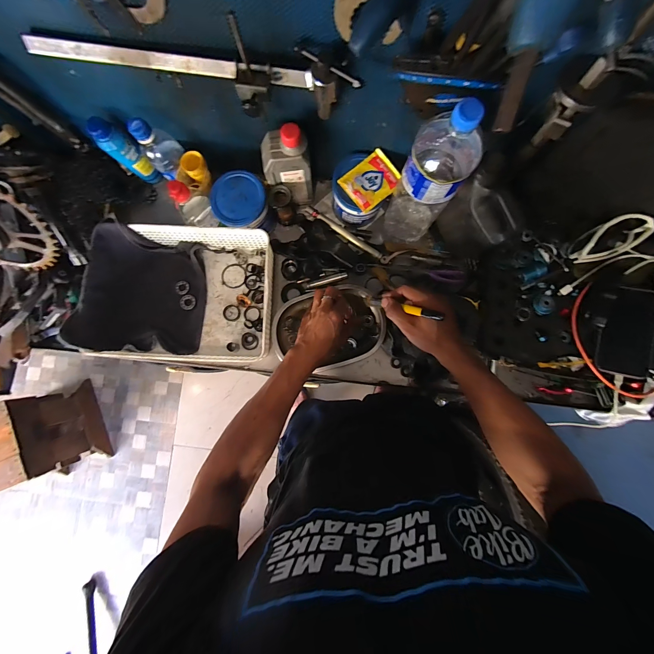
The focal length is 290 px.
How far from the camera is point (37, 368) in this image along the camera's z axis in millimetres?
1448

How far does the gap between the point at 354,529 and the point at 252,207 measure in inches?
20.26

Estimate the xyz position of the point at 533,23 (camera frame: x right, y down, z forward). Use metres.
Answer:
(0.102, -0.150, 0.144)

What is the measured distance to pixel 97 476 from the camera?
1.398 m

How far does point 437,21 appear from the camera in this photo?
0.324m

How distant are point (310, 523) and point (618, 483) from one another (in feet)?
2.670

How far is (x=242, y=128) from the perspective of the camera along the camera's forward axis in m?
0.487

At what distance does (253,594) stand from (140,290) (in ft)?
1.777

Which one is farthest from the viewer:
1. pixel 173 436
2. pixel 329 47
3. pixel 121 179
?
pixel 173 436

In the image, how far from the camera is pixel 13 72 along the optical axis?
440mm

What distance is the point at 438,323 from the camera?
16.65 inches

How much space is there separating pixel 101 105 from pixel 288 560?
0.699 m

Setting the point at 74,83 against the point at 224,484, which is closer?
the point at 224,484

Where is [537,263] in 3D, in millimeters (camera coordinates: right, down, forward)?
(389, -118, 540)

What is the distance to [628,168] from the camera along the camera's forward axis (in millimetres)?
431

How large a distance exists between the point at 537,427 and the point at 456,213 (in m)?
0.352

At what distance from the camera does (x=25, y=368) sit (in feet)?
5.006

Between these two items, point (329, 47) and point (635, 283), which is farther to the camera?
point (635, 283)

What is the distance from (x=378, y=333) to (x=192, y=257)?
407mm

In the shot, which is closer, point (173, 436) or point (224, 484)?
point (224, 484)

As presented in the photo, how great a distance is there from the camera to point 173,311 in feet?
1.949

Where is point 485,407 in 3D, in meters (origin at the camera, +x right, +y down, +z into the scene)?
(0.227, 0.116, 0.418)

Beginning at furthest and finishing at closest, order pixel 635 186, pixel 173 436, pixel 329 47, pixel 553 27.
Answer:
pixel 173 436, pixel 635 186, pixel 329 47, pixel 553 27
